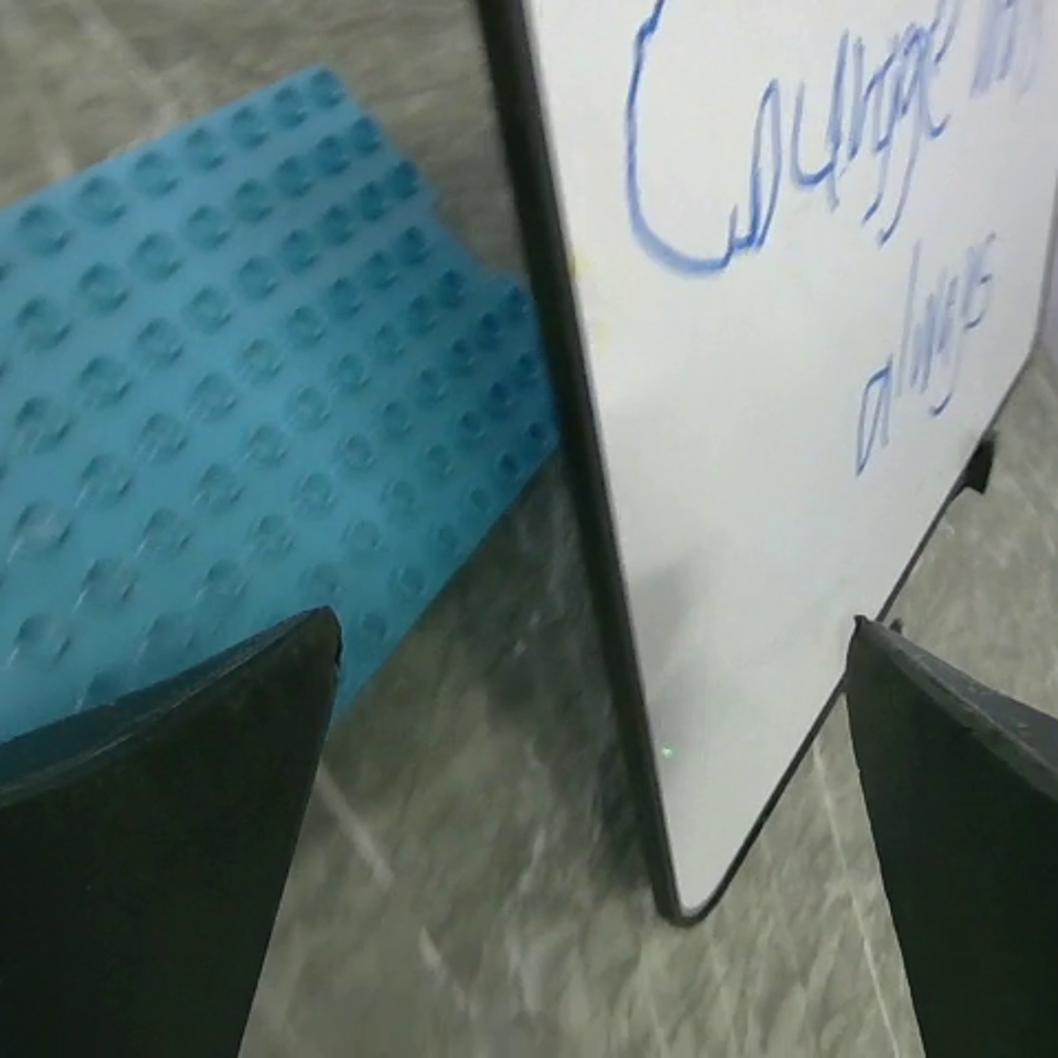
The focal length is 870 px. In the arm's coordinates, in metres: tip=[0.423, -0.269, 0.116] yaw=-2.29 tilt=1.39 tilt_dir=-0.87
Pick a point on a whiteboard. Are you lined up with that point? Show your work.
Whiteboard: pixel (801, 192)
Where the gripper would land if it went straight down: (361, 735)
Error right in the picture ≈ 0.032 m
Error up in the picture ≈ 0.103 m
Picture right, in the arm's axes = (cos(yaw), sin(yaw)) = (cos(-2.29), sin(-2.29)) = (-0.659, -0.752)
Picture up, in the arm's axes = (-sin(yaw), cos(yaw)) = (0.752, -0.659)
Move = error right × picture right + error up × picture up = 0.032 × (-0.659, -0.752) + 0.103 × (0.752, -0.659) = (0.056, -0.092) m
Target = tip + move = (0.423, -0.269) + (0.056, -0.092) = (0.479, -0.361) m
Length of the move = √(0.056² + (-0.092)²) = 0.108 m
Lined up (within 0.02 m)? 0.108 ≥ 0.02, so no
